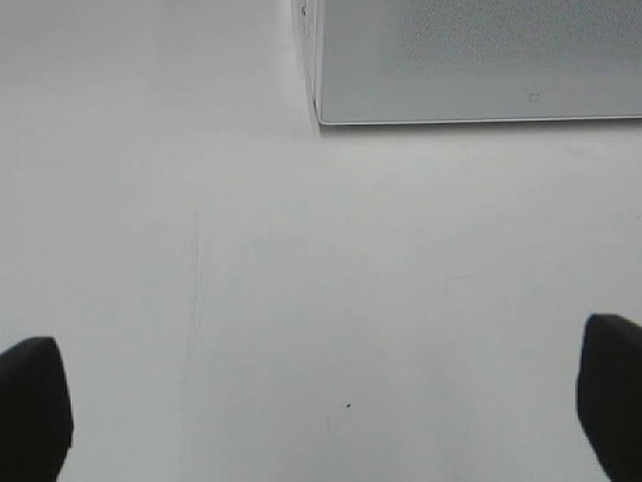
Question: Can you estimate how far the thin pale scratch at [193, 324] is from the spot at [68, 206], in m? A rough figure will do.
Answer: 0.14

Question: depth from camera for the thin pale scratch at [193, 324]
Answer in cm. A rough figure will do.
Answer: 42

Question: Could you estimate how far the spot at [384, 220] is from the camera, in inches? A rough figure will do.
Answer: 19

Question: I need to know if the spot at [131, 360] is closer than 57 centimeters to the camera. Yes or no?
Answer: Yes

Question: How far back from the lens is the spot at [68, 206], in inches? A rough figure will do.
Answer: 19

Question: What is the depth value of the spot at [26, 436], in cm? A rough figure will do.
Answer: 11

